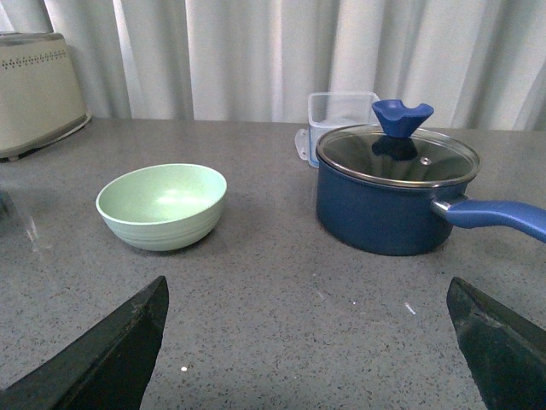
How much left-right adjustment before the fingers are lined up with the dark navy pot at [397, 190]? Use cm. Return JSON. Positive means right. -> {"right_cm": 11}
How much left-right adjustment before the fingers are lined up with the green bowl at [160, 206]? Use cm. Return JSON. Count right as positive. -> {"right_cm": -15}
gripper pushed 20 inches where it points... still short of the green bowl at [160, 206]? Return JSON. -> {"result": false}
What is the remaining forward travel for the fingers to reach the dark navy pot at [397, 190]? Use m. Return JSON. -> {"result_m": 0.20}
